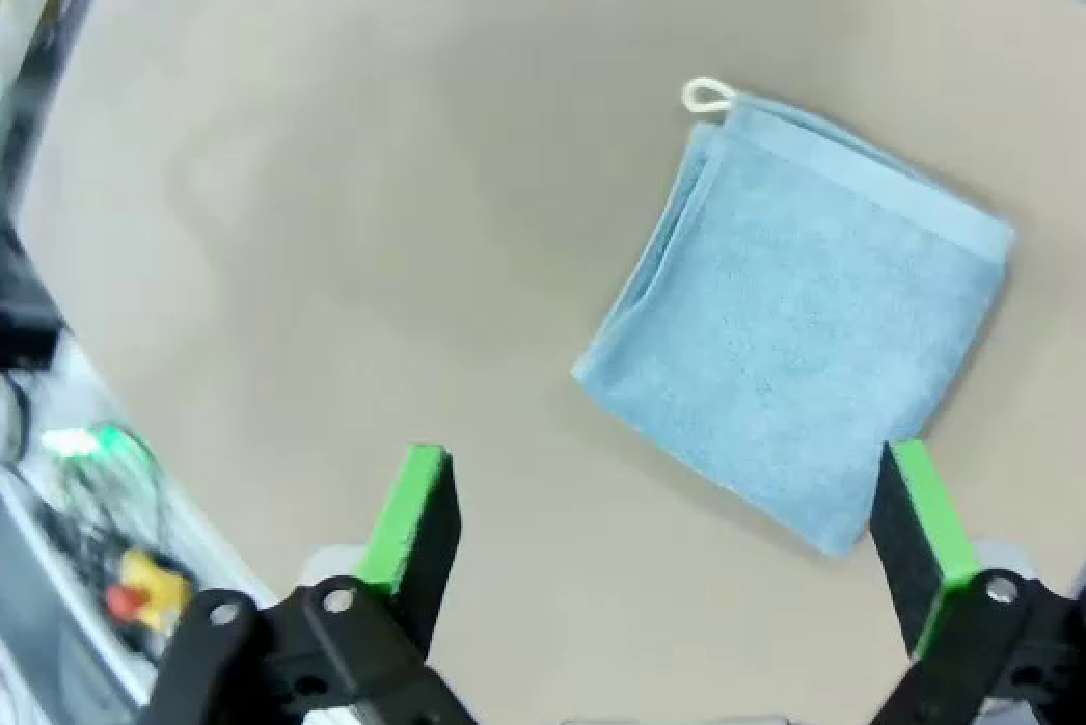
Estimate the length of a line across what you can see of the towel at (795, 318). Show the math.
Physical size: about 17.0 cm
Edge pixels: (653, 235), (938, 402)
Size in the image = sqrt((938 - 653)^2 + (402 - 235)^2) = 330 px
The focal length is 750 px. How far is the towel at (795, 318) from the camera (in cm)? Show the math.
Depth = focal length * physical size / size in the image = 750 * 17.0 / 330 = 38.6 cm
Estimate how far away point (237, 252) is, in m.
0.56
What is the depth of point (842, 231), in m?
0.36
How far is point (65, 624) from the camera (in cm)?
74.7
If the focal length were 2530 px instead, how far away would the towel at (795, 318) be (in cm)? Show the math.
Depth = focal length * physical size / size in the image = 2530 * 17.0 / 330 = 130.3 cm
